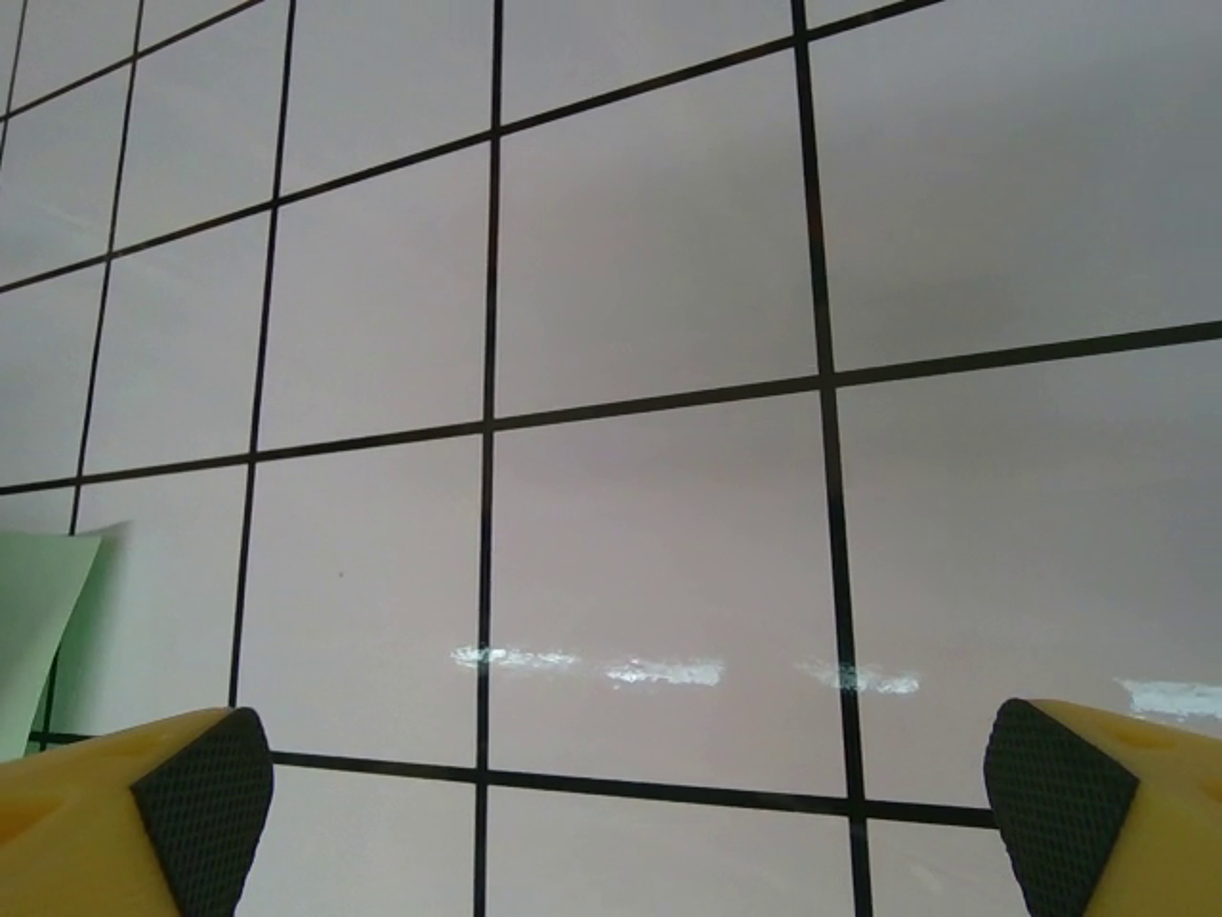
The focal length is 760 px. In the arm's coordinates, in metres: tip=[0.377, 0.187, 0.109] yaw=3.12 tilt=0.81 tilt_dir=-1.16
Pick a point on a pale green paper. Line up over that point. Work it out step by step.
Pale green paper: at (44, 568)
Where the gripper would land: (793, 703)
Gap right in the picture ≈ -0.301 m
Gap up in the picture ≈ 0.053 m
Picture right, in the arm's axes = (cos(yaw), sin(yaw)) = (cos(3.12), sin(3.12)) = (-1.000, 0.022)
Picture up, in the arm's axes = (-sin(yaw), cos(yaw)) = (-0.022, -1.000)
Move = gap right * picture right + gap up * picture up = -0.301 * (-1.000, 0.022) + 0.053 * (-0.022, -1.000) = (0.300, -0.060) m
New position = tip + move = (0.377, 0.187) + (0.300, -0.060) = (0.677, 0.127) m
Distance to move = sqrt(0.300^2 + (-0.060)^2) = 0.306 m
Lined up before the move (within 0.02 m)? 0.306 >= 0.02, so no
